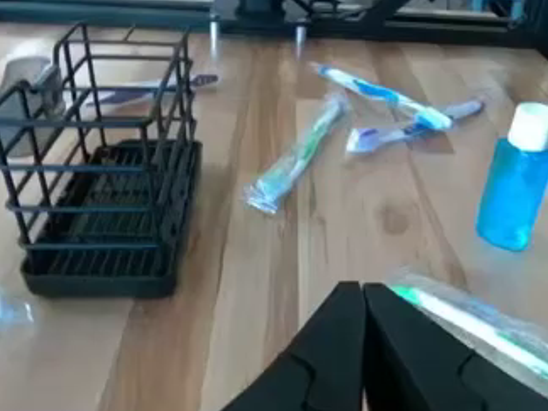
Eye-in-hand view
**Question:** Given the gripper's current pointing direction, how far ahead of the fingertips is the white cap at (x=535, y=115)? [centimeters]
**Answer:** About 20.1 centimeters along the axis.

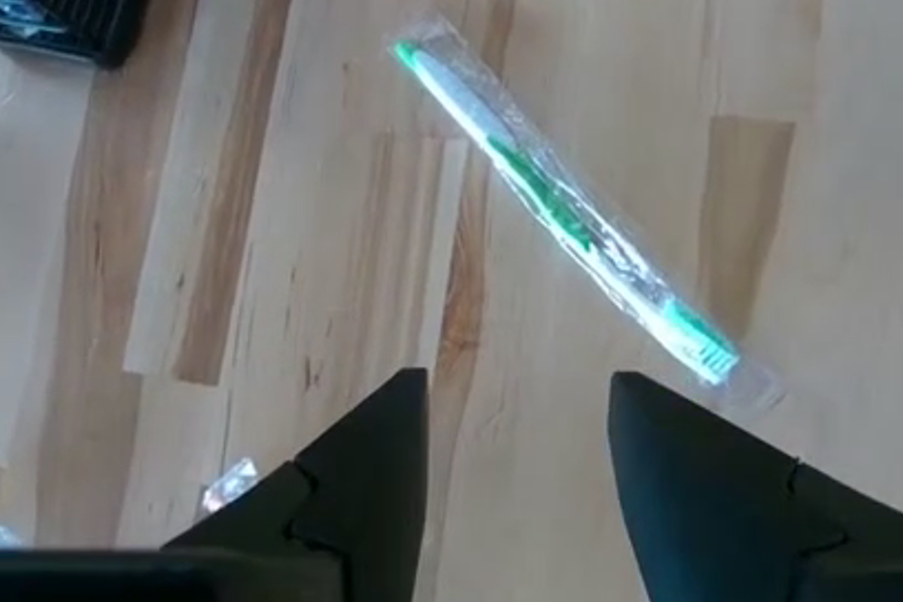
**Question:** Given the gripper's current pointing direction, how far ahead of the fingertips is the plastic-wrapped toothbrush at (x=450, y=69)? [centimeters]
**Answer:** About 21.0 centimeters along the axis.

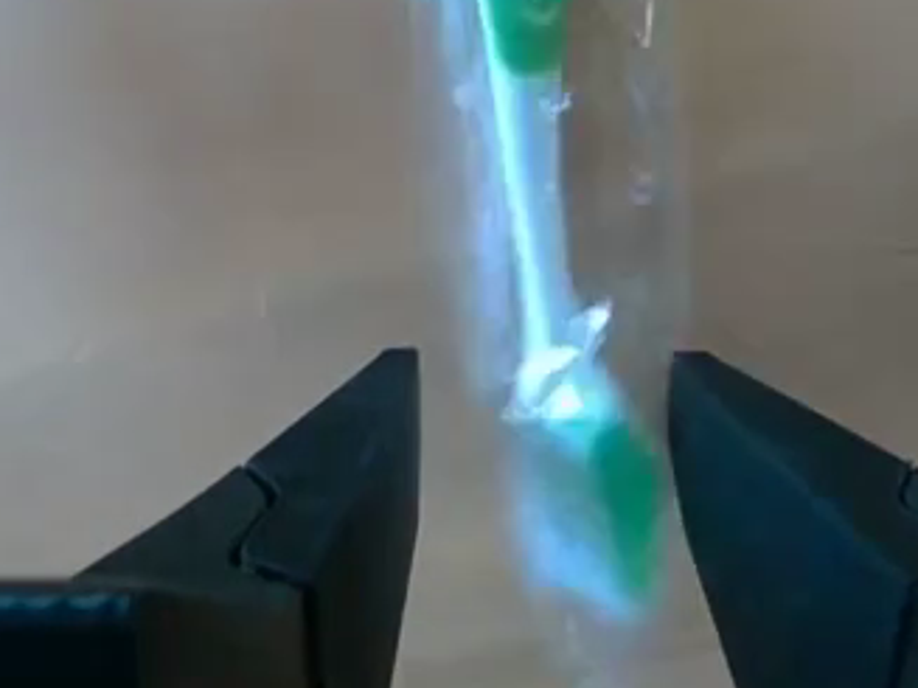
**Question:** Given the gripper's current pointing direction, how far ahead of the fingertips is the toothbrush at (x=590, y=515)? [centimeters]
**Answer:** About 0.5 centimeters along the axis.

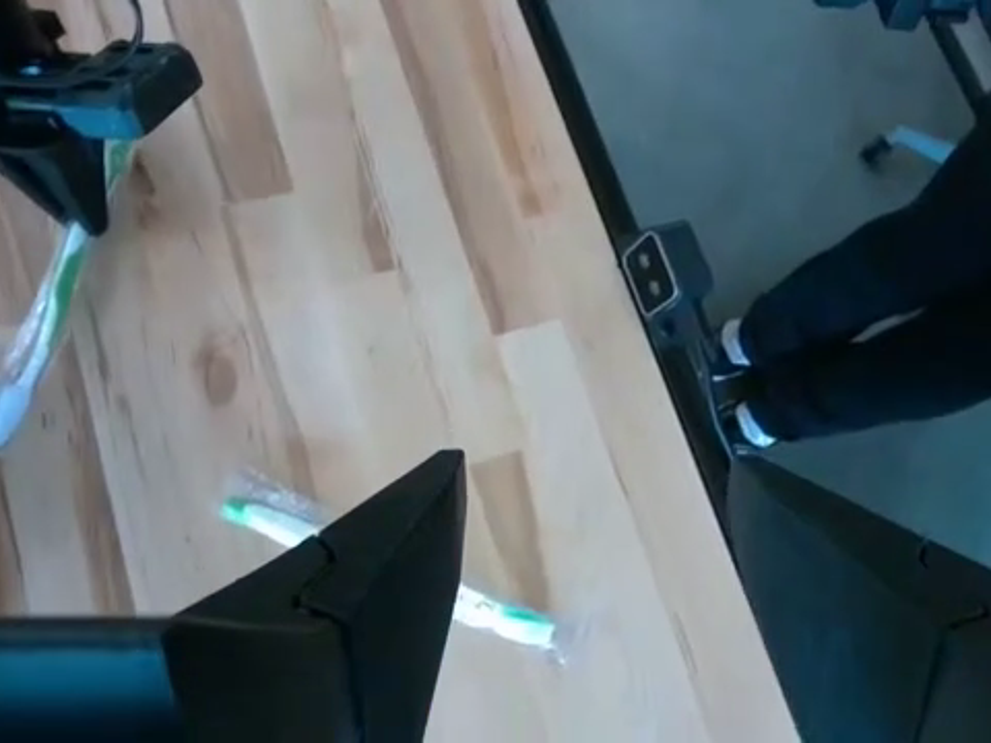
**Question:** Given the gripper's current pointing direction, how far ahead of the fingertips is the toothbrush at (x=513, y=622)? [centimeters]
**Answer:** About 19.1 centimeters along the axis.

